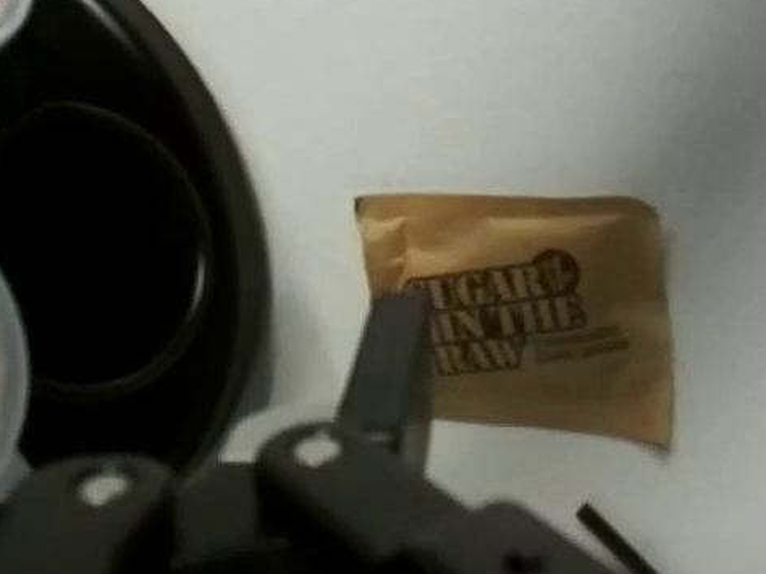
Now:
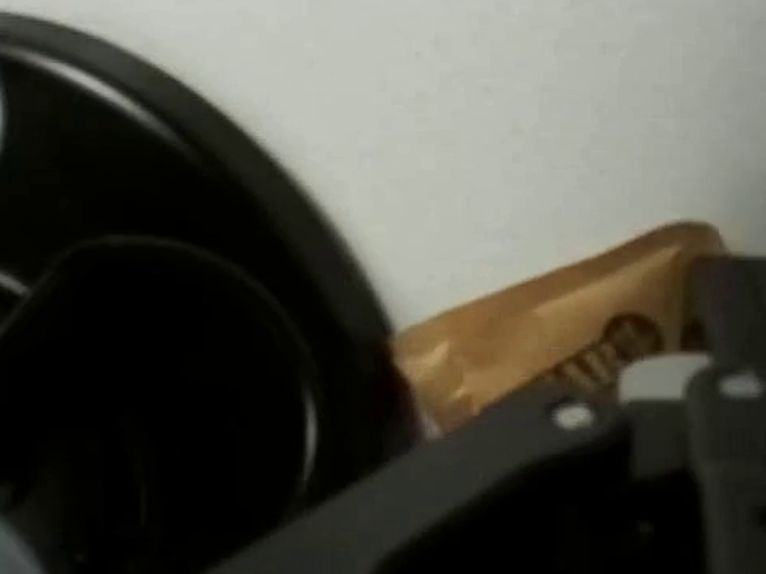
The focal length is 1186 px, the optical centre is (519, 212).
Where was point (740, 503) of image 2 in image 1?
on the gripper
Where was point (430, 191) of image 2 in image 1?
[325, 136]
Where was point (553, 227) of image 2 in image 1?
[414, 185]
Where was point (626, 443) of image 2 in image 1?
on the gripper
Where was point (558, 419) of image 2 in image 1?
on the gripper
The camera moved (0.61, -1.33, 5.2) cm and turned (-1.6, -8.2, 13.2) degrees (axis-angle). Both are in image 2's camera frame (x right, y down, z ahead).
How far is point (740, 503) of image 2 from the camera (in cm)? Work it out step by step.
Match in image 1: it moves with the camera, so can't triangulate
Depth by eye ≈ 9.9 cm
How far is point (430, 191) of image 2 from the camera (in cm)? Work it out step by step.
Match in image 1: (325, 136)
Lens distortion: small
With the camera's turn undone = (325, 136) rotated by (1.6, 8.2, -13.2) degrees = (479, 131)
Disparity in y = 131 − 191 = -60 px
Pixels from centre = 131 − 212 = -81 px
Depth = (focal length × move down − pixels from centre × move ahead) / disparity = (1186 × (-1.33) − (-81) × 5.2) / (-60) = (-1577.38 − (-421.2)) / (-60) = -1156.18 / (-60) = 19.3 cm
